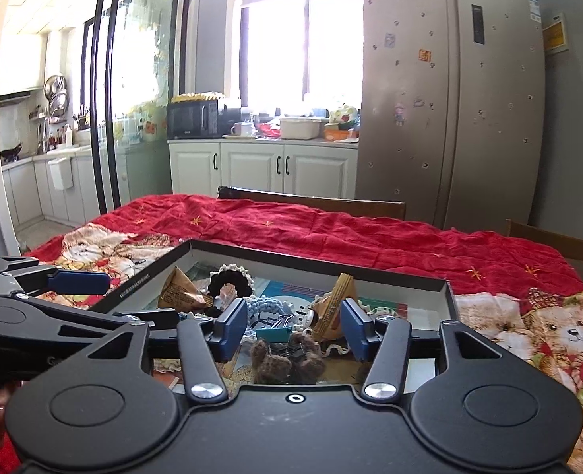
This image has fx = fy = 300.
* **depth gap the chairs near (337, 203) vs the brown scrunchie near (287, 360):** 18 inches
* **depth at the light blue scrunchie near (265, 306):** 10 inches
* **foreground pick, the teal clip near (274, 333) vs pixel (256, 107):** the teal clip near (274, 333)
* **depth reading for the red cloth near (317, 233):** 19 inches
